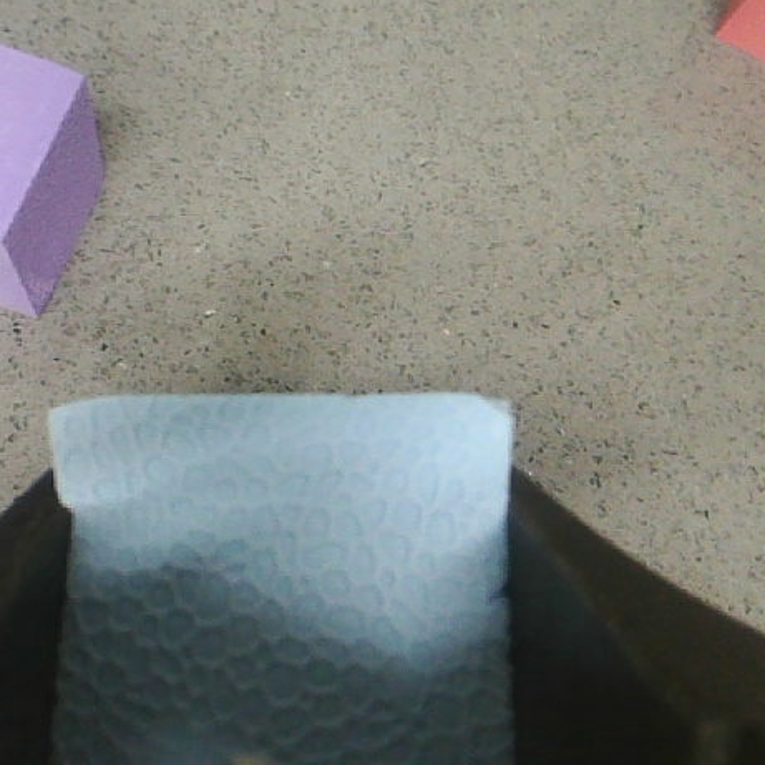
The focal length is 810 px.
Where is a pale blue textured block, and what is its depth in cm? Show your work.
Position in the image: (287, 561)
Edge pixels: (68, 579), (505, 579)
Apparent size = 505 − 68 = 437 px
Actual size ≈ 5.3 cm
Distance = focal length × actual size ÷ apparent size = 810 × 5.3 ÷ 437 = 9.8 cm
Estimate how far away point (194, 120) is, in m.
0.31
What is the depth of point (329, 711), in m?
0.10
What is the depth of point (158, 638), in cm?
9.7
